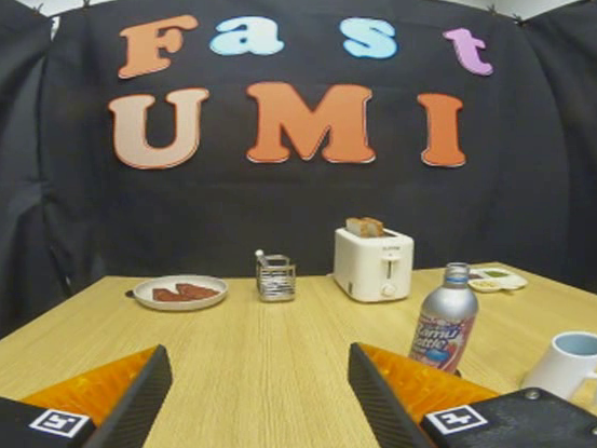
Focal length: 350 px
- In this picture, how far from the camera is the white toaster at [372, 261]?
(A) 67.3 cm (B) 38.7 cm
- (A)
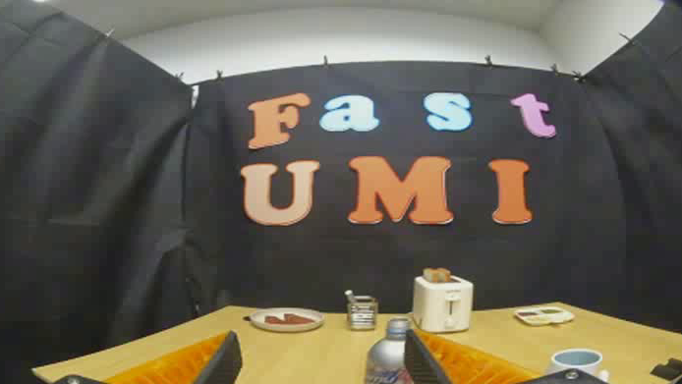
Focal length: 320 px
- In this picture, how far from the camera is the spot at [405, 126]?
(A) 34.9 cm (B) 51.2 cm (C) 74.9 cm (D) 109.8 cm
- (D)
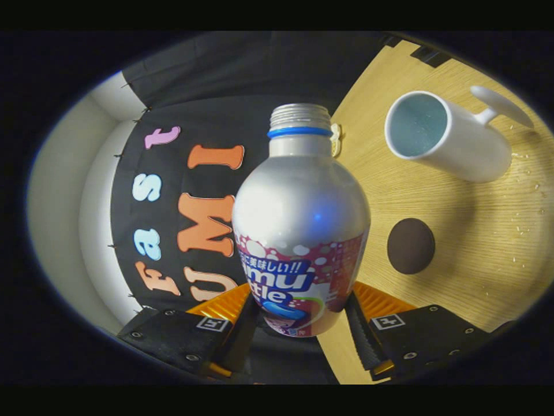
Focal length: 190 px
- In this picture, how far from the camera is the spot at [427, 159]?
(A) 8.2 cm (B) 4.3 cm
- (A)
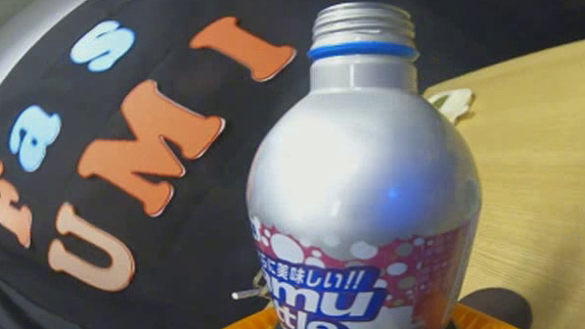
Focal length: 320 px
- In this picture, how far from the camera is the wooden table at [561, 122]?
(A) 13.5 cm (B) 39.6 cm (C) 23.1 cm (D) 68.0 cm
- (C)
